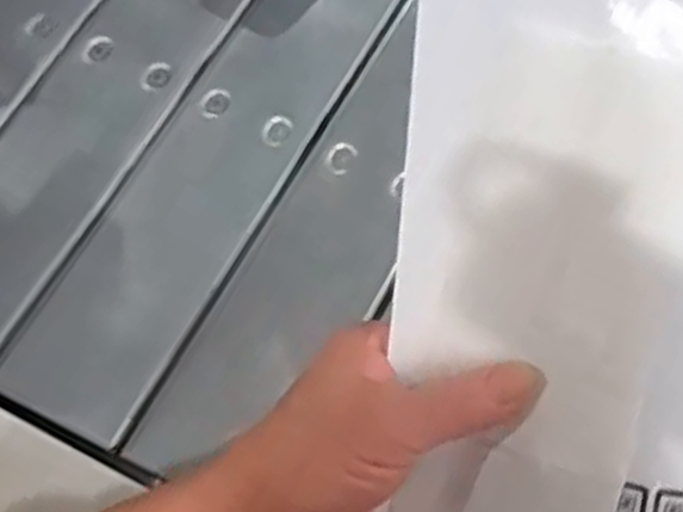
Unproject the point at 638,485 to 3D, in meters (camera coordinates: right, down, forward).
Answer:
(0.099, 0.076, 0.295)

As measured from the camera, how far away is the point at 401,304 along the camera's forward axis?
31.8 centimetres

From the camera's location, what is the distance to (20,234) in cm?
65.1

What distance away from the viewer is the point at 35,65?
2.296 feet

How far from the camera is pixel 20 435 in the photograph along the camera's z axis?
1.989 ft

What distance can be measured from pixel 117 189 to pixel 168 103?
0.234 feet

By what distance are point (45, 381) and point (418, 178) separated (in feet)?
1.252

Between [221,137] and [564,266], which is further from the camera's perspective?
[221,137]

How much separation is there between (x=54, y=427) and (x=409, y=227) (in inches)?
14.48

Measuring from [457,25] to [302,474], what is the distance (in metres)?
0.151

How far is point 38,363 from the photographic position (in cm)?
61.5

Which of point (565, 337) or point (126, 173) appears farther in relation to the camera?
point (126, 173)

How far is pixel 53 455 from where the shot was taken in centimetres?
60.2

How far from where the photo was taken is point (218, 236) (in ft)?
2.065

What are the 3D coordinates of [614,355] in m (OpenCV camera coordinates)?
(0.091, 0.033, 0.293)

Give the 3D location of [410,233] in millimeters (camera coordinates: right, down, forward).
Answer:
(24, -8, 311)

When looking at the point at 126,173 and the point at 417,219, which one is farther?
the point at 126,173

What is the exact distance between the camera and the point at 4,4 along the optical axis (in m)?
0.728

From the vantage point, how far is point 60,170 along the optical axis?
26.18 inches

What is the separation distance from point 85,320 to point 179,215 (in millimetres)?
88

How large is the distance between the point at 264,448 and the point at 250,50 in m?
0.424
